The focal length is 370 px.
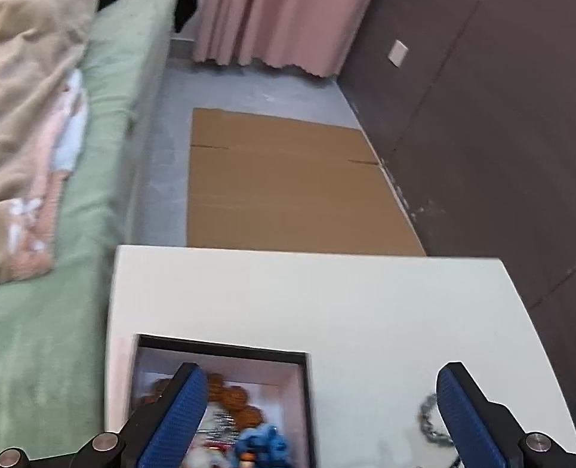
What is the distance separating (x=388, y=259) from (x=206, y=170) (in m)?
0.820

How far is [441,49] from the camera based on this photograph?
1.016m

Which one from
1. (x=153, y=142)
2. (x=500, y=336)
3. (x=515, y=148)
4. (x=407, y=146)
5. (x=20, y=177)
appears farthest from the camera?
(x=407, y=146)

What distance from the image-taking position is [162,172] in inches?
40.55

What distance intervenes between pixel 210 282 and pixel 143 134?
1.519 feet

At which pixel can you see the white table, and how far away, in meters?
(317, 296), 0.321 meters

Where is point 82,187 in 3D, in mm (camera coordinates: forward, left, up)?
(342, 217, 53)

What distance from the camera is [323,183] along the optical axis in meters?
1.181

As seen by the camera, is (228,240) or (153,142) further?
(153,142)

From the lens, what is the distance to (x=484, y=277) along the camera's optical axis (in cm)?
39.7

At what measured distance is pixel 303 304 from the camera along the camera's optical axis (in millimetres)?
311

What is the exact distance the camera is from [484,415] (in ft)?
0.249

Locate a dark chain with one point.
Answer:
(426,422)

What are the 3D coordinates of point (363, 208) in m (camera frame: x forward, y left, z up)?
(1.152, -0.240, 0.084)

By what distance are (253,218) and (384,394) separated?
0.769 metres

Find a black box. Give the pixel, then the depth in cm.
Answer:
(305, 427), 19.0 cm

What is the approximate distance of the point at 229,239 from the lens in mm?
936

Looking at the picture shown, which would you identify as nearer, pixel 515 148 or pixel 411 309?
pixel 411 309

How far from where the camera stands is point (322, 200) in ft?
3.675

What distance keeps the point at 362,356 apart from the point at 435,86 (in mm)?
1046
